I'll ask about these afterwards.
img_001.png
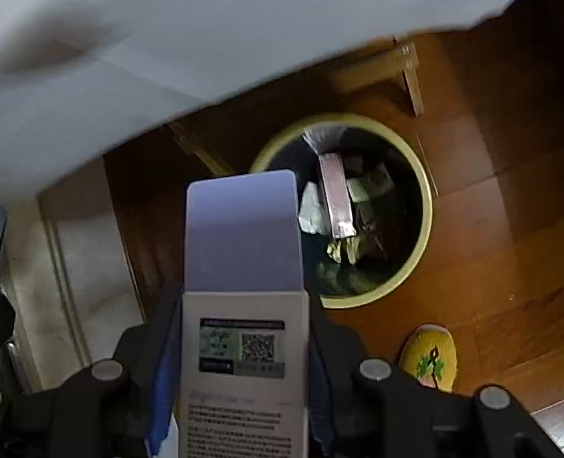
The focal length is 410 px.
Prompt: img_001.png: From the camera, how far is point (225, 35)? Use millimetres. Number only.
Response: 159

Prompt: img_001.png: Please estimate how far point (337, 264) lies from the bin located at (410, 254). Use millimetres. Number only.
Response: 228

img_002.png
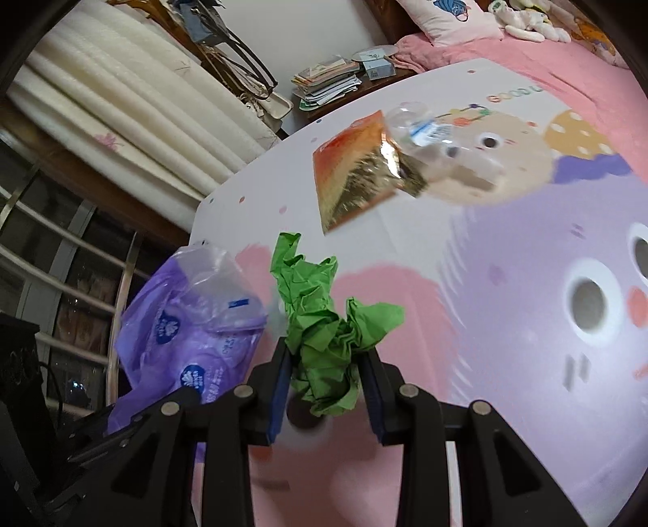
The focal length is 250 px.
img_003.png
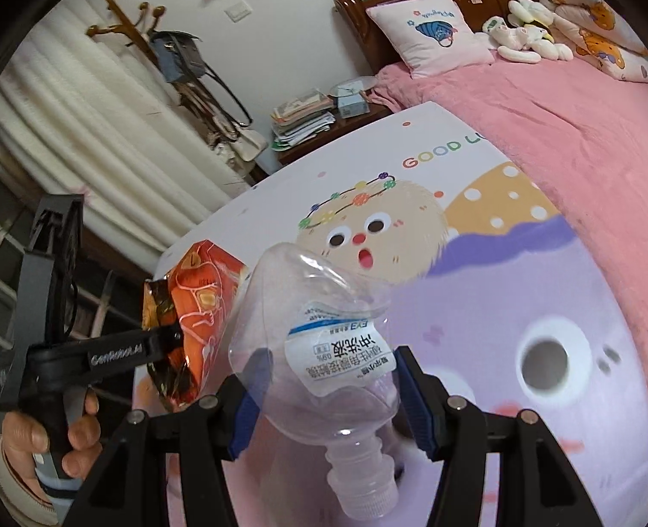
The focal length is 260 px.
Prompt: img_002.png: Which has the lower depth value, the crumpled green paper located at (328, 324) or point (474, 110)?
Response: crumpled green paper located at (328, 324)

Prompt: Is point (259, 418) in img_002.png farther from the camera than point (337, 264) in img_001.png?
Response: no

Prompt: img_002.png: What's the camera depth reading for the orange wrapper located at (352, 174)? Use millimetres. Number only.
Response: 239

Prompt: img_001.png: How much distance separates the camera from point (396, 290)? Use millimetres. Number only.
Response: 719

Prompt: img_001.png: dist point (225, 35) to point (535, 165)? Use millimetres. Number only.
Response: 683

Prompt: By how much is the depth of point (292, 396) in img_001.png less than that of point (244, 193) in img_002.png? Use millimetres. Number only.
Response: 288

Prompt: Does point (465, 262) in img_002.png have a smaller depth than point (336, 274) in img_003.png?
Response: no

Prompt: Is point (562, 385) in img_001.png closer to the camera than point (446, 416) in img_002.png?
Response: no

